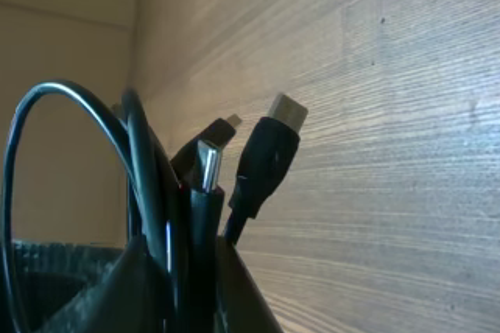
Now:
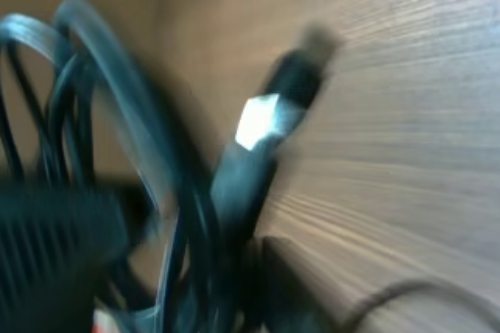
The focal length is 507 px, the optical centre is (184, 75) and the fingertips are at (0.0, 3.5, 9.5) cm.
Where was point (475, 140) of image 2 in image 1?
[421, 244]
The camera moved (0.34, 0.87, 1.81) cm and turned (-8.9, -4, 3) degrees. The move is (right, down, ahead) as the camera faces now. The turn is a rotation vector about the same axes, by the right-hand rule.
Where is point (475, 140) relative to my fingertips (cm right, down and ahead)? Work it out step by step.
Match in image 1: (421, 244)
Lens distortion: small
Without the rotation = (421, 244) rotated by (8.9, 4, -3) degrees = (462, 151)
Disparity in x = 462 − 475 = -13 px
Pixels from centre = 462 − 184 = 278 px
Depth = (focal length × move right − pixels from centre × move ahead) / disparity = (507 × 0.34 − 278 × 1.81) / (-13) = (172.38 − 503.18) / (-13) = -330.8 / (-13) = 25.4 cm
Right of the camera ≈ 14.7 cm
Down from the camera ≈ 3.3 cm
From the fingertips = (right, down, depth) − fingertips = (14.7, 3.3, 25.4) − (0.0, 3.5, 9.5) = (14.7, -0.2, 15.9) cm
Would closing now pinch that exact spot? no
